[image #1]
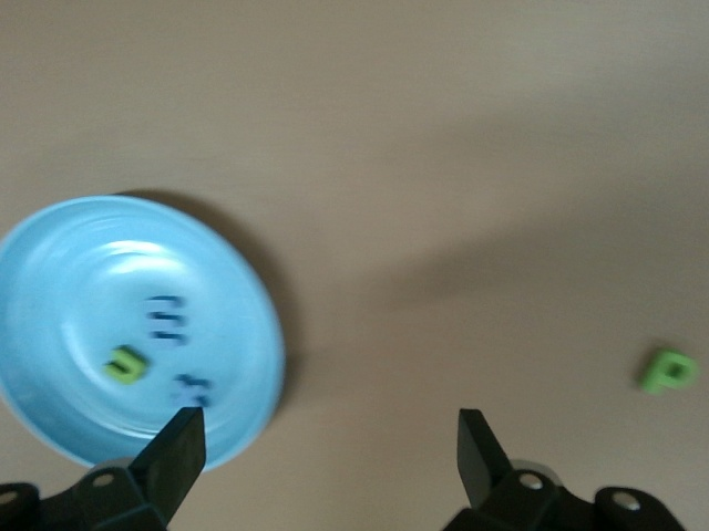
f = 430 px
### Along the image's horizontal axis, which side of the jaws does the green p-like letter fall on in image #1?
right

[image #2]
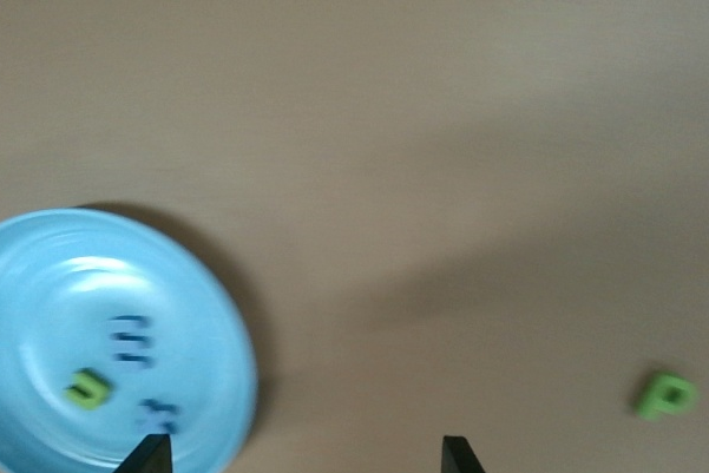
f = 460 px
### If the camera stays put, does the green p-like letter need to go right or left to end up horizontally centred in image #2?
left

